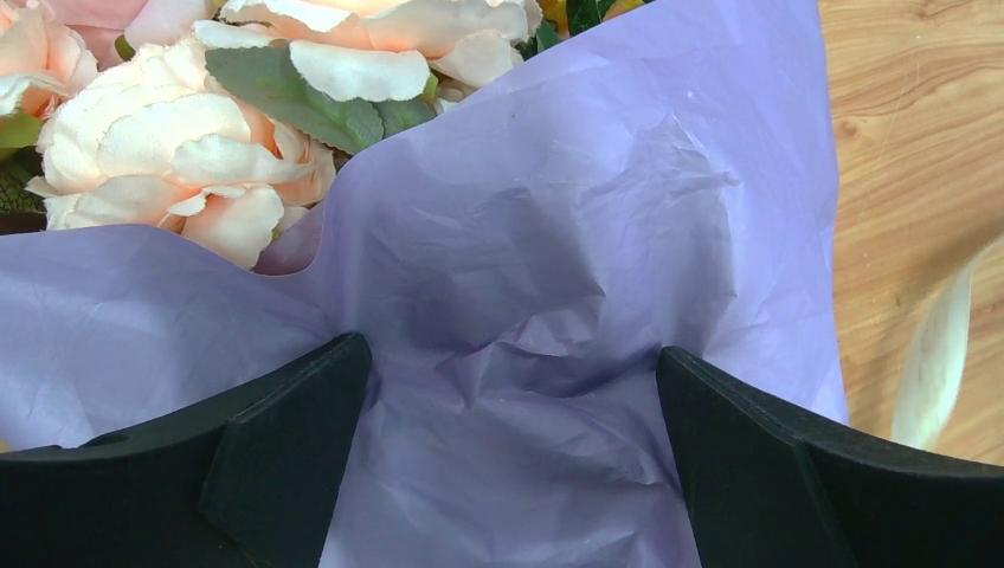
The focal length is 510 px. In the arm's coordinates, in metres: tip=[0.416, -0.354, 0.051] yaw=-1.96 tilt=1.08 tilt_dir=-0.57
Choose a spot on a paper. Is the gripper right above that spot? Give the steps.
Paper: pixel (587, 225)
Spot straight below the gripper: (508, 352)
Error right in the image ~ 0.004 m
Error up in the image ~ 0.027 m
Image right, in the arm's axes = (cos(yaw), sin(yaw)) = (cos(-1.96), sin(-1.96)) = (-0.379, -0.925)
Image up, in the arm's axes = (-sin(yaw), cos(yaw)) = (0.925, -0.379)
Move = error right * image right + error up * image up = 0.004 * (-0.379, -0.925) + 0.027 * (0.925, -0.379) = (0.023, -0.014) m
Goal = tip + move = (0.416, -0.354) + (0.023, -0.014) = (0.439, -0.368) m
Length of the move = sqrt(0.023**2 + (-0.014)**2) = 0.027 m
Lined up (within 0.02 m)? 0.027 >= 0.02, so no
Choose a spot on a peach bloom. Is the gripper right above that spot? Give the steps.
Peach bloom: pixel (165, 156)
Spot straight below the gripper: (508, 352)
Error right in the image ~ -0.083 m
Error up in the image ~ 0.036 m
Image right, in the arm's axes = (cos(yaw), sin(yaw)) = (cos(-1.96), sin(-1.96)) = (-0.379, -0.925)
Image up, in the arm's axes = (-sin(yaw), cos(yaw)) = (0.925, -0.379)
Move = error right * image right + error up * image up = -0.083 * (-0.379, -0.925) + 0.036 * (0.925, -0.379) = (0.065, 0.063) m
Goal = tip + move = (0.416, -0.354) + (0.065, 0.063) = (0.481, -0.291) m
Length of the move = sqrt(0.065**2 + 0.063**2) = 0.091 m
Lined up (within 0.02 m)? 0.091 >= 0.02, so no
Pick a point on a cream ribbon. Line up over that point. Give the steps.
Cream ribbon: pixel (935, 355)
Spot straight below the gripper: (508, 352)
Error right in the image ~ 0.220 m
Error up in the image ~ 0.006 m
Image right, in the arm's axes = (cos(yaw), sin(yaw)) = (cos(-1.96), sin(-1.96)) = (-0.379, -0.925)
Image up, in the arm's axes = (-sin(yaw), cos(yaw)) = (0.925, -0.379)
Move = error right * image right + error up * image up = 0.220 * (-0.379, -0.925) + 0.006 * (0.925, -0.379) = (-0.078, -0.206) m
Goal = tip + move = (0.416, -0.354) + (-0.078, -0.206) = (0.338, -0.560) m
Length of the move = sqrt((-0.078)**2 + (-0.206)**2) = 0.220 m
Lined up before the move (within 0.02 m)? 0.220 >= 0.02, so no
